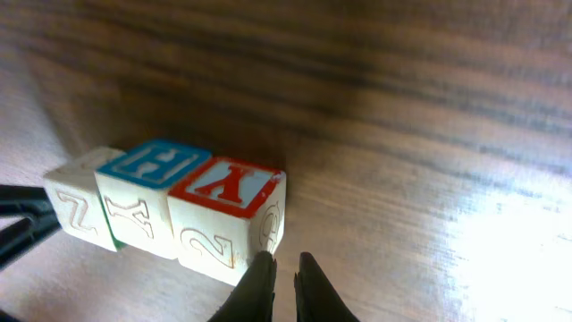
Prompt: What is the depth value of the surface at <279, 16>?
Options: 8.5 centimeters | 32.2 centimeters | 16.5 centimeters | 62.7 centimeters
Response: 8.5 centimeters

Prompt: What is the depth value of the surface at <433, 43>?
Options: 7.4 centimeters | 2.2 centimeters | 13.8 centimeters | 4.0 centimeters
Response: 7.4 centimeters

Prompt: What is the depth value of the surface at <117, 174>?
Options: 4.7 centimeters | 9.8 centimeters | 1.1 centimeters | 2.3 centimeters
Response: 9.8 centimeters

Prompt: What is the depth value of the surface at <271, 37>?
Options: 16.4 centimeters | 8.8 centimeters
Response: 8.8 centimeters

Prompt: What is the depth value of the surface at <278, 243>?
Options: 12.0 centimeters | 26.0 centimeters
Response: 12.0 centimeters

